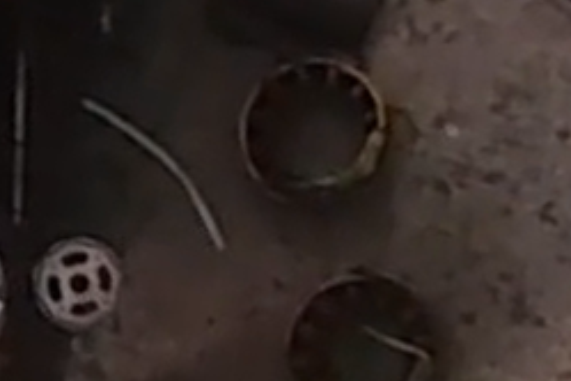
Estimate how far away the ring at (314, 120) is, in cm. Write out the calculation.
Edge pixels: (237, 128), (391, 128)
Actual size ≈ 9.1 cm
Size in pixels = 391 − 237 = 154 px
Focal length ≈ 1540 px
Depth = focal length × actual size / size in pixels = 1540 × 9.1 / 154 = 91.0 cm
